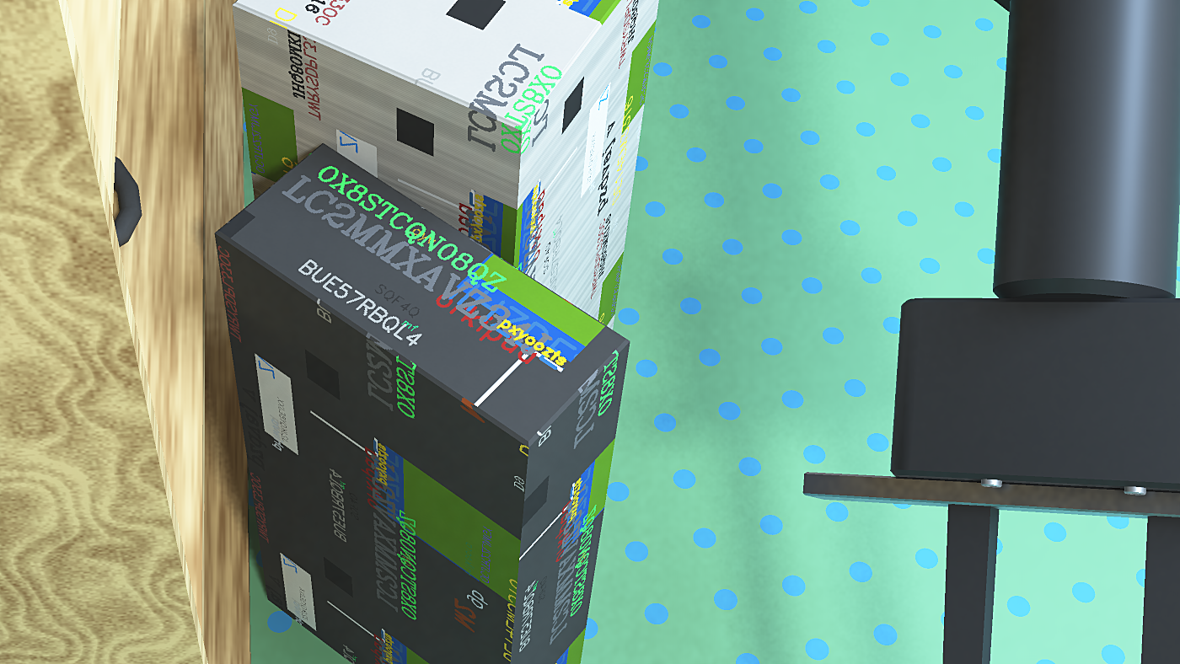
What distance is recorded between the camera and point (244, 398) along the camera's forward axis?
47.7 cm

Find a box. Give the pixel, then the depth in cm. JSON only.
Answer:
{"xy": [415, 426], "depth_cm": 42.4}

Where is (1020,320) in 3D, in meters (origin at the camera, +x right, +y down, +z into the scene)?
(0.104, -0.003, 0.436)

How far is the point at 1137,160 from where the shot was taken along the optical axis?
16.81 inches

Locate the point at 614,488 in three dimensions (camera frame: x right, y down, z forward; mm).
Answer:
(8, 52, 603)

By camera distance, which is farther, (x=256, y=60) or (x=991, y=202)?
(x=991, y=202)

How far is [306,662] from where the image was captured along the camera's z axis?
0.557 m

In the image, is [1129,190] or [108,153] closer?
[108,153]

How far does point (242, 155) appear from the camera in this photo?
67.1 cm

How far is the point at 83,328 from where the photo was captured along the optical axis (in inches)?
11.41

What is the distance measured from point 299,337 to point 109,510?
0.104 m

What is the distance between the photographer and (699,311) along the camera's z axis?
650mm

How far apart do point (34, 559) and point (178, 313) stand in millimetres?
111

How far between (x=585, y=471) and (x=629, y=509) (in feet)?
0.526

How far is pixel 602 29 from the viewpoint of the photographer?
428 millimetres

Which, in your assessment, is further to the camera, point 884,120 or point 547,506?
point 884,120

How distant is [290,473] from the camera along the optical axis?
490mm

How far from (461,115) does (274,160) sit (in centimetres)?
7.1
